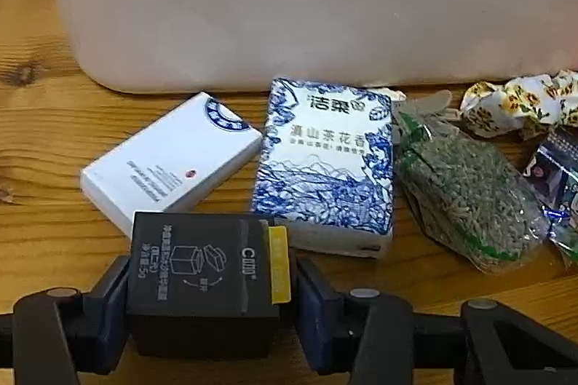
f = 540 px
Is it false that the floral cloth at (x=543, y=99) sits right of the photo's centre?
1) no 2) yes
1

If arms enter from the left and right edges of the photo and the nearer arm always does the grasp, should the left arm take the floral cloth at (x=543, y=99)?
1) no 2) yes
1

